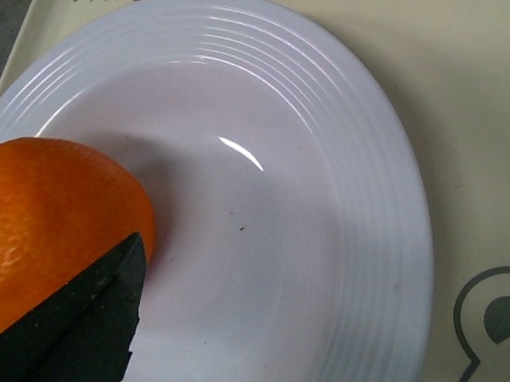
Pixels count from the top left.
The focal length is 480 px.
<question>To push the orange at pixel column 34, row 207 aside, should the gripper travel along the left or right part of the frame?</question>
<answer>Left.</answer>
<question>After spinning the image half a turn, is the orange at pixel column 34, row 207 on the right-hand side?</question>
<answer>Yes.</answer>
